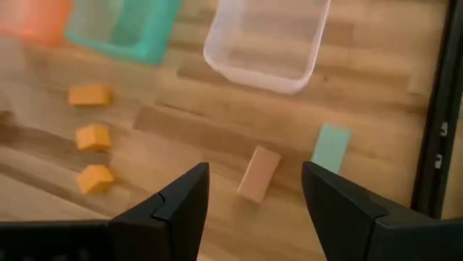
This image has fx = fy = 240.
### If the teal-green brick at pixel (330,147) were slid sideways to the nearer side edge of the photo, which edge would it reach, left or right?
Right.

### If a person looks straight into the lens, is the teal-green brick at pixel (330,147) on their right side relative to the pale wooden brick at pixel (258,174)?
No.

